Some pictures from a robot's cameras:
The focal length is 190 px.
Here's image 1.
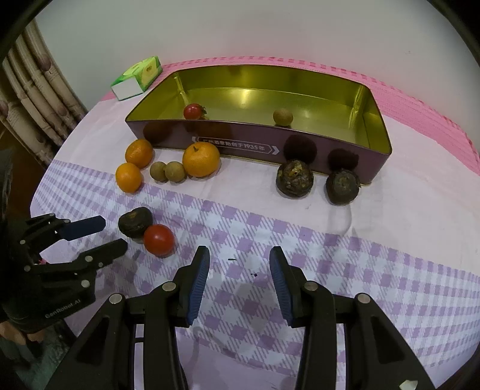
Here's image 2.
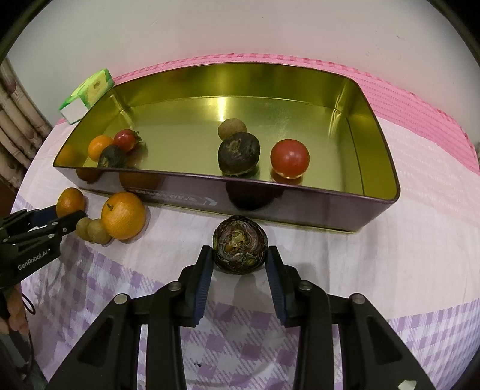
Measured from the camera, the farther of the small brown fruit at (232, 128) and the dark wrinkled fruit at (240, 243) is the small brown fruit.
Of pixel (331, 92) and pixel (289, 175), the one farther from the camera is pixel (331, 92).
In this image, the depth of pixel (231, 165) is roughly 14 cm.
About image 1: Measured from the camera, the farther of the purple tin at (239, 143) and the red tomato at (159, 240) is the purple tin.
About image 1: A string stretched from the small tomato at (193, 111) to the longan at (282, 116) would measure 12 cm.
